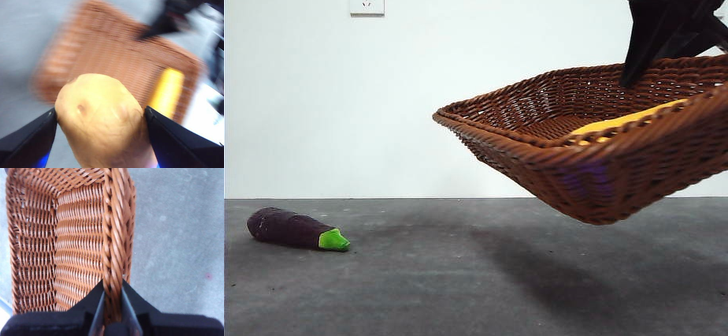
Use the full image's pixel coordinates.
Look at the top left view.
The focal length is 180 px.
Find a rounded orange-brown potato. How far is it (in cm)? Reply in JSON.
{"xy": [102, 119], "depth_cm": 10.2}
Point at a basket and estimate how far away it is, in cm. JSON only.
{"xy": [136, 70], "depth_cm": 39.8}
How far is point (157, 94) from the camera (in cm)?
38.7
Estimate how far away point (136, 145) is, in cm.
11.0
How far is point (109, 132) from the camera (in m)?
0.10
